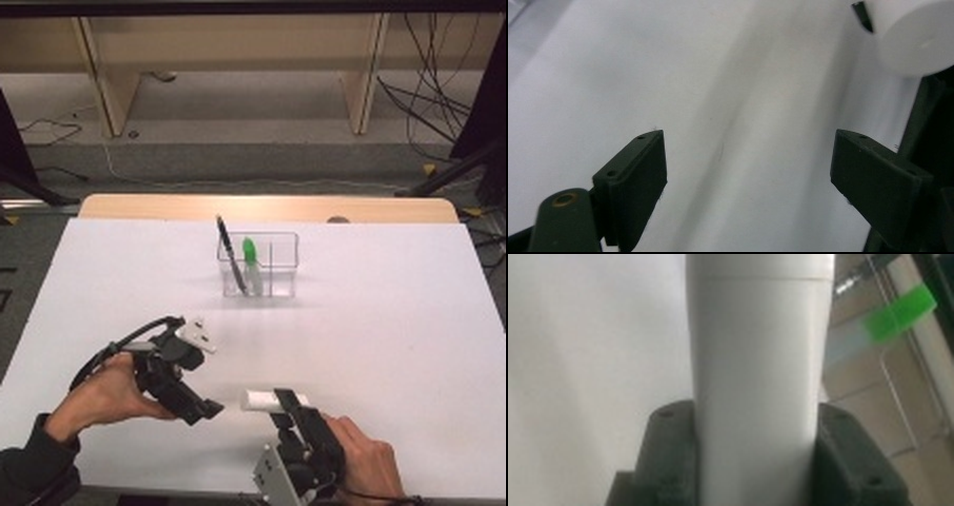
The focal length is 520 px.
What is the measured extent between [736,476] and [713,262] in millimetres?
33

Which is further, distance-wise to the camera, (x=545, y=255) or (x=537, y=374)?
(x=545, y=255)

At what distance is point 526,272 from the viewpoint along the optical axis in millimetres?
200

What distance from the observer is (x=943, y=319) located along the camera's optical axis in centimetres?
151.8

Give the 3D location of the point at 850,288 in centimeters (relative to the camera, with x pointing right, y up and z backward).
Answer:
(6.9, 5.3, -31.2)

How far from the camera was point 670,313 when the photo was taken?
0.961ft

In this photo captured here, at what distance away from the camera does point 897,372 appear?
1.170 ft

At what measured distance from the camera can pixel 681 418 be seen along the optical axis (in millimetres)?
96

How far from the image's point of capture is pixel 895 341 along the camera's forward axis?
360 millimetres

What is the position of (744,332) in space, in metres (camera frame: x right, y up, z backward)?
(0.002, 0.007, -0.078)

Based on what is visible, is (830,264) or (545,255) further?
(545,255)

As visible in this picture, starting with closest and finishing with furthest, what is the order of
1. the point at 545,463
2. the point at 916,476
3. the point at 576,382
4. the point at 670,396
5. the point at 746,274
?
1. the point at 746,274
2. the point at 545,463
3. the point at 576,382
4. the point at 670,396
5. the point at 916,476

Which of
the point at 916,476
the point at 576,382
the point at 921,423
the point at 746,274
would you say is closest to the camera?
the point at 746,274

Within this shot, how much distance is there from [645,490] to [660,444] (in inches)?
0.51

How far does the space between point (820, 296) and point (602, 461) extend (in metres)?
0.14

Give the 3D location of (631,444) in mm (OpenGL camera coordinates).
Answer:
(-42, -27, -215)

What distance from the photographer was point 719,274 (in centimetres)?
7.8

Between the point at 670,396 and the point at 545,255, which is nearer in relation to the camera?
the point at 545,255

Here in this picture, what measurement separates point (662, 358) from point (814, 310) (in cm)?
19.2

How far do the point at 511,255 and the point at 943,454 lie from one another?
5.501 ft

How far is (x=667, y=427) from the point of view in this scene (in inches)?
3.57

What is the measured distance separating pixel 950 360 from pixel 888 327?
1.34 meters

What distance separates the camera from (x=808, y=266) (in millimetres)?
78
